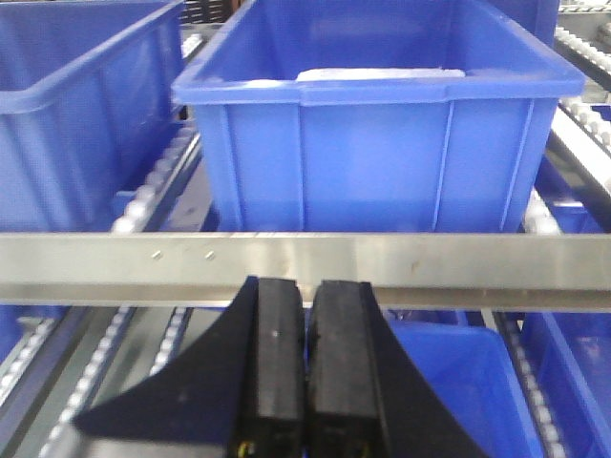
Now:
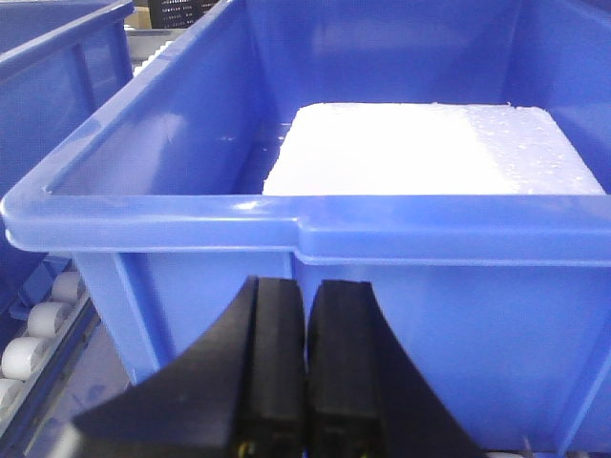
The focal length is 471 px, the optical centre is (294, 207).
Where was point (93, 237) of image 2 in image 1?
[216, 97]
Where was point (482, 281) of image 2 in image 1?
[380, 122]
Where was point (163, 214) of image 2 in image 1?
[246, 87]
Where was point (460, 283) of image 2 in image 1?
[371, 123]
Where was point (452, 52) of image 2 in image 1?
[408, 38]
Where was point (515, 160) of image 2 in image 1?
hidden
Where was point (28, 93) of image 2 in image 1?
[135, 56]
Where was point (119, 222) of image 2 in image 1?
[228, 90]
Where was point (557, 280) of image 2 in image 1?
[411, 120]
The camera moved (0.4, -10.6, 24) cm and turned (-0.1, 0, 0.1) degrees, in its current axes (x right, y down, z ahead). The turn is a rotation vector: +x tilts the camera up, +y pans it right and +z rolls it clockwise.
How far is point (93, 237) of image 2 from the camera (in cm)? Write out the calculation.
In image 1: (216, 97)
Lens distortion: small
With the camera's turn undone = (216, 97) rotated by (0.1, 0, -0.1) degrees = (216, 96)
Disparity in y = 96 - 237 = -141 px
Pixels from centre = 96 - 207 = -111 px
Depth = (focal length * move down - pixels from centre * move ahead) / disparity = (471 * (-10.6) - (-111) * 24) / (-141) = (-4992.6 - (-2664)) / (-141) = -2328.6 / (-141) = 16.5 cm
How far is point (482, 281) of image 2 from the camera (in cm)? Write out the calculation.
In image 1: (380, 122)
Lens distortion: small
With the camera's turn undone = (380, 122) rotated by (0.1, 0, -0.1) degrees = (380, 121)
Disparity in y = 121 - 281 = -160 px
Pixels from centre = 121 - 207 = -86 px
Depth = (focal length * move down - pixels from centre * move ahead) / disparity = (471 * (-10.6) - (-86) * 24) / (-160) = (-4992.6 - (-2064)) / (-160) = -2928.6 / (-160) = 18.3 cm
